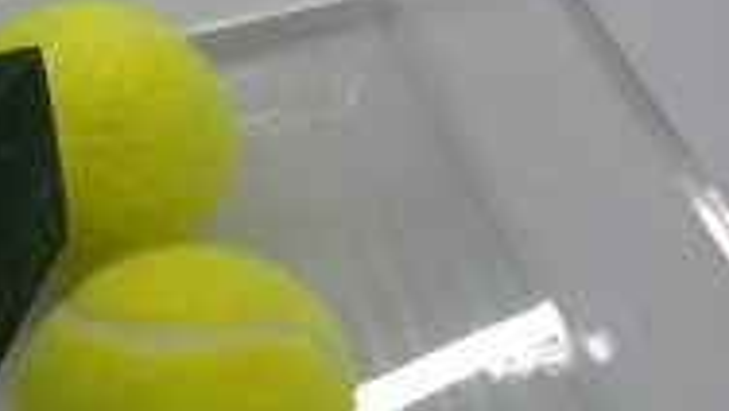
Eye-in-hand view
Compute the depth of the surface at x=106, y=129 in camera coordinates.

181 millimetres.

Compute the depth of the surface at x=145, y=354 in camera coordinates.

146 millimetres.

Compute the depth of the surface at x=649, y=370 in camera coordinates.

214 millimetres.

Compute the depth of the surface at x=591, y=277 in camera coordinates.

221 millimetres.

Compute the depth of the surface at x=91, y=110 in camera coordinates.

180 millimetres.

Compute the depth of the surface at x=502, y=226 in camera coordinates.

235 millimetres.

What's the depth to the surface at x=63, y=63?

181 millimetres.

